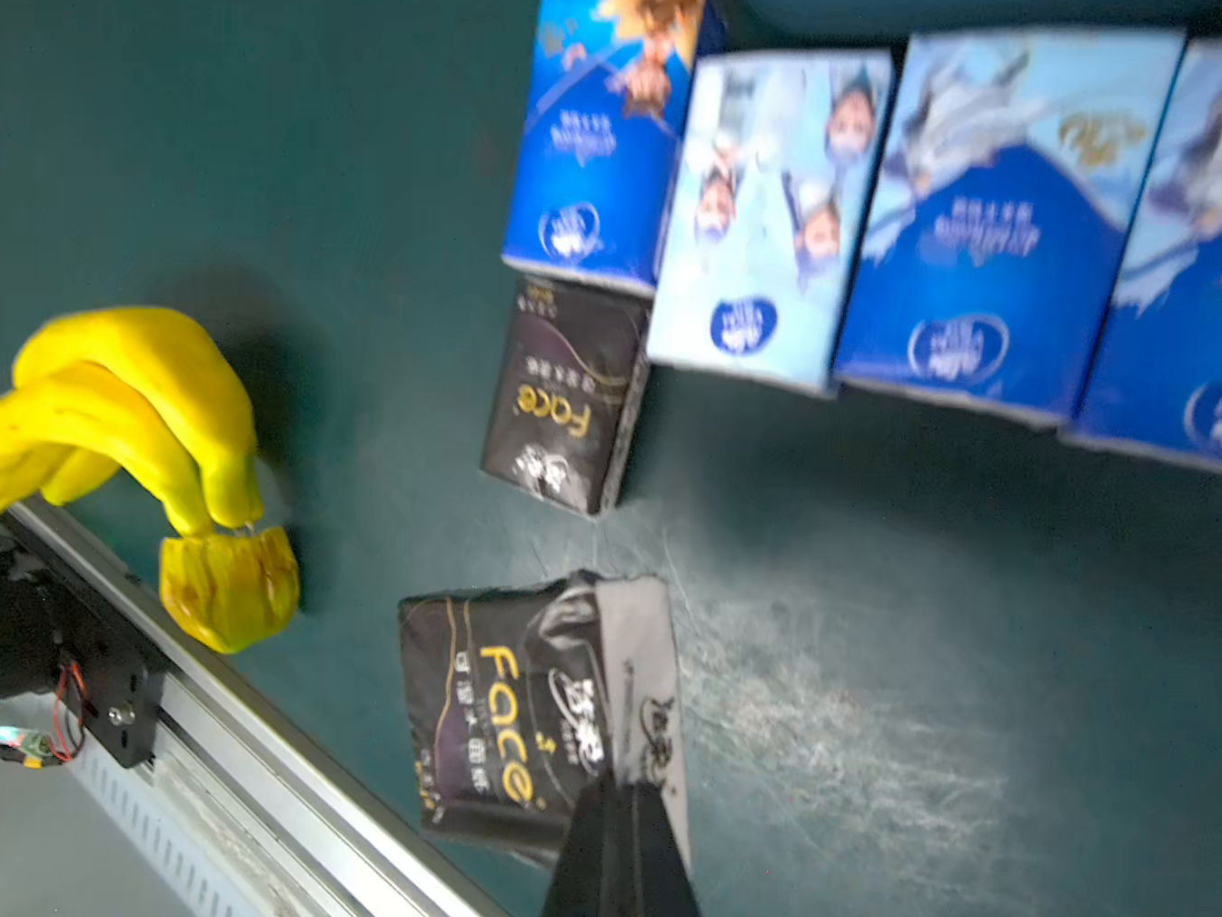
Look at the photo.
Relative to the storage box seen at (x=771, y=193), the black Face packet seen at (x=541, y=674) in camera depth is closer.
The vertical direction in the picture that takes the black Face packet seen at (x=541, y=674) to the storage box seen at (x=771, y=193) is up.
Moving the storage box seen at (x=771, y=193) over to the black Face packet seen at (x=541, y=674) requires a horizontal shift in the frame to the left.
